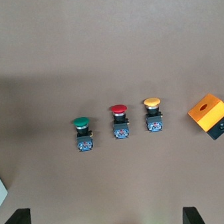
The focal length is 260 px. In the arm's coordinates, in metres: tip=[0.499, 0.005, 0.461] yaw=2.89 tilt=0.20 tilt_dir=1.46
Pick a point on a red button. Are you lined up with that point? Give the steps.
Red button: at (119, 120)
Going straight down, the gripper lands at: (111, 84)
Gap right in the picture ≈ 0.018 m
Gap up in the picture ≈ -0.083 m
Picture right, in the arm's axes = (cos(yaw), sin(yaw)) = (cos(2.89), sin(2.89)) = (-0.969, 0.249)
Picture up, in the arm's axes = (-sin(yaw), cos(yaw)) = (-0.249, -0.969)
Move = gap right × picture right + gap up × picture up = 0.018 × (-0.969, 0.249) + (-0.083) × (-0.249, -0.969) = (0.003, 0.085) m
New position = tip + move = (0.499, 0.005) + (0.003, 0.085) = (0.502, 0.090) m
Length of the move = √(0.003² + 0.085²) = 0.085 m
Lined up (within 0.02 m)? 0.085 ≥ 0.02, so no
